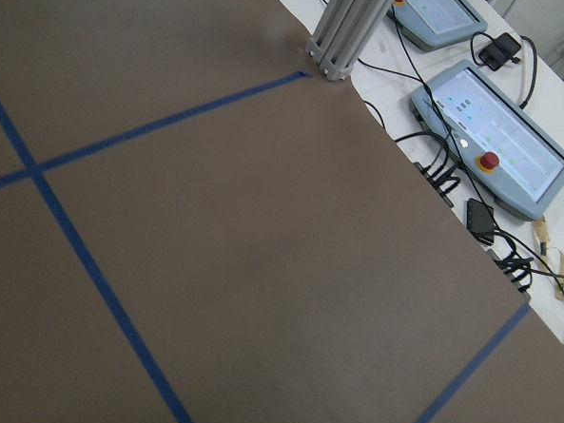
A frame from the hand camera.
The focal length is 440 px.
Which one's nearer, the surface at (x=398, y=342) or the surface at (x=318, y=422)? surface at (x=318, y=422)
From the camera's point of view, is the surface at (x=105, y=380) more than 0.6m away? no
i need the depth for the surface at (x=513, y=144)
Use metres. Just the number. 0.791
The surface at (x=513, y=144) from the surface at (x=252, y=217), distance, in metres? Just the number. 0.574
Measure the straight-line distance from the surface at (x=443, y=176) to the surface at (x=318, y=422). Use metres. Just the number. 0.419
